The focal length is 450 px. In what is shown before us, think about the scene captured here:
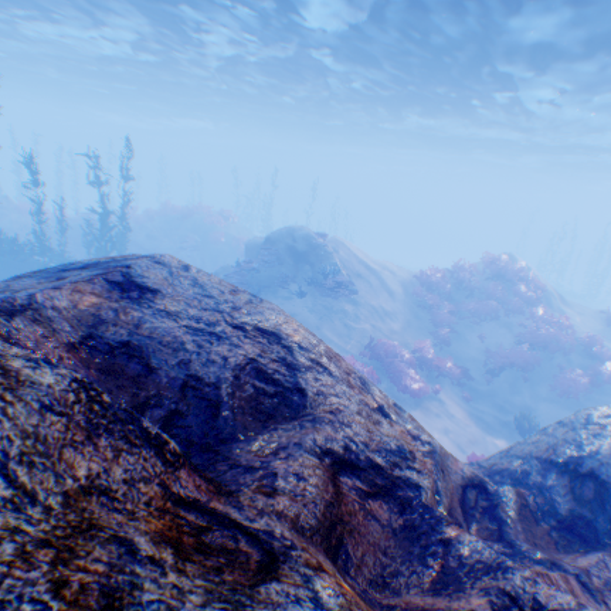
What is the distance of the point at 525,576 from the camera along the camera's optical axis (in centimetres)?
274

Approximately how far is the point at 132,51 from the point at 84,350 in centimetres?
3007

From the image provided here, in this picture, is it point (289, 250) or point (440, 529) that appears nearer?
point (440, 529)

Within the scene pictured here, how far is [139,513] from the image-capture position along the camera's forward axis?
1.77 metres

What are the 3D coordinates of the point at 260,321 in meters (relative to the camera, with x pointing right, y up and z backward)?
(-0.37, -0.14, -3.95)

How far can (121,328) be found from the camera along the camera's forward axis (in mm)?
3273

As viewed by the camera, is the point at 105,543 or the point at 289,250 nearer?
the point at 105,543

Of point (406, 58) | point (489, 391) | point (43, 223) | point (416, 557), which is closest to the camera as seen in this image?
point (416, 557)

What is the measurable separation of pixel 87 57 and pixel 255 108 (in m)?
12.9

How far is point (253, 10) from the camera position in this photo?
60.7ft

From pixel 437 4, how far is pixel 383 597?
688 inches

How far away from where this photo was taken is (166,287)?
383 centimetres

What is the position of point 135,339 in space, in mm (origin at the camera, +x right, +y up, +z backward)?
(-1141, -244, -3260)

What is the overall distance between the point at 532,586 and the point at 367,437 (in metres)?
1.45

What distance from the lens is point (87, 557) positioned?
1.46 meters

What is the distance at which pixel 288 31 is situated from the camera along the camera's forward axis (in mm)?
20129

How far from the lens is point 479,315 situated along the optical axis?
19.8 metres

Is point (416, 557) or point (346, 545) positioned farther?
point (416, 557)

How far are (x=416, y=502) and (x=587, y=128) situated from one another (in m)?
32.6

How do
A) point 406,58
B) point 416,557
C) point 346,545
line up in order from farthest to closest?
point 406,58 > point 416,557 > point 346,545

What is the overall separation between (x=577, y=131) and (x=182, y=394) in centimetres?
3417

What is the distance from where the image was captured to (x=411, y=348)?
682 inches

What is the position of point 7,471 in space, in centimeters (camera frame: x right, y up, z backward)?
(-93, -53, -153)
